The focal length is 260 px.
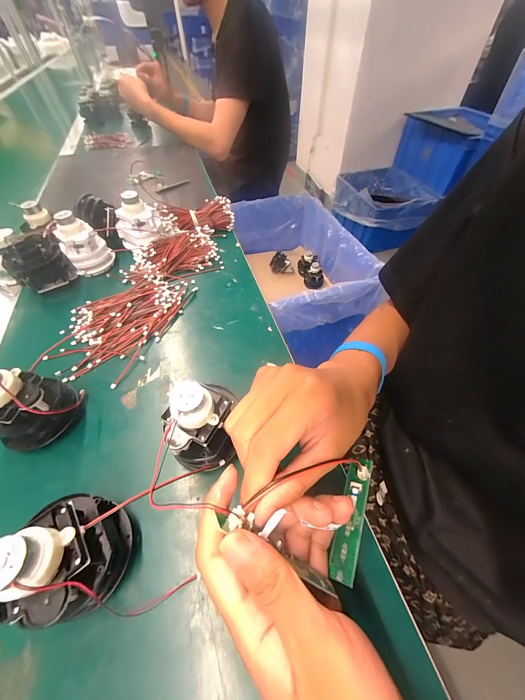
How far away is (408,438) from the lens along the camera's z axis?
0.33 meters

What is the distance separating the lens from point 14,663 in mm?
167

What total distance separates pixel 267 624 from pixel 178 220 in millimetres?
510

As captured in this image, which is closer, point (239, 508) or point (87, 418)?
point (239, 508)

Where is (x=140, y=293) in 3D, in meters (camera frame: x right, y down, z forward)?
(-0.174, -0.080, 0.374)

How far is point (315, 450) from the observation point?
6.55 inches

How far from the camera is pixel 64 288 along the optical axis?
15.67 inches

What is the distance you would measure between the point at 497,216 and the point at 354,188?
2.16 metres

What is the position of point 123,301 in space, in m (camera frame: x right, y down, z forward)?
(-0.193, -0.068, 0.365)

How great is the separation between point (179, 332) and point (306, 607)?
0.961ft

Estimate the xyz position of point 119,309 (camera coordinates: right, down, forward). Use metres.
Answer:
(-0.193, -0.055, 0.353)

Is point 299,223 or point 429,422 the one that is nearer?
point 429,422

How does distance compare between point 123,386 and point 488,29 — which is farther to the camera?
point 488,29

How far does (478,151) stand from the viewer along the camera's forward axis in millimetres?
1330

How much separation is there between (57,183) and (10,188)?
1.16 metres

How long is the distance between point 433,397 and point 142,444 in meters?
0.31

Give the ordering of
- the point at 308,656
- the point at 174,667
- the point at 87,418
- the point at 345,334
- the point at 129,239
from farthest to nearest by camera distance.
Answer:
the point at 345,334
the point at 129,239
the point at 87,418
the point at 174,667
the point at 308,656

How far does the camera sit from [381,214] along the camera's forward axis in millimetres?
1580

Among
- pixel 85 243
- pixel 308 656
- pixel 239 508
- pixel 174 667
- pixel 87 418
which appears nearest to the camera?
pixel 308 656

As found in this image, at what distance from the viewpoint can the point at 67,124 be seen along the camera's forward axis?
1.96 meters

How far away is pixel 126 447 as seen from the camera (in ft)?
0.84

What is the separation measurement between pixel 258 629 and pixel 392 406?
11.54 inches

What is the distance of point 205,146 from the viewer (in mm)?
796
